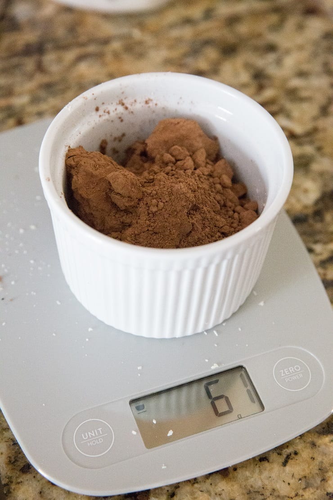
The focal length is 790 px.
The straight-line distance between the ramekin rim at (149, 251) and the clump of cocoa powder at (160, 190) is 40 mm.
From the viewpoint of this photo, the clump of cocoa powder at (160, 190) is 297 mm away.
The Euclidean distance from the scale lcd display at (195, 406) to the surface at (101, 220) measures 79 mm.
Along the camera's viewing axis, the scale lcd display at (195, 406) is 298 mm out.
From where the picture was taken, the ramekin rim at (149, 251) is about 265 mm away.
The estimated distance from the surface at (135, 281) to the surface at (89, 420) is 57 mm.
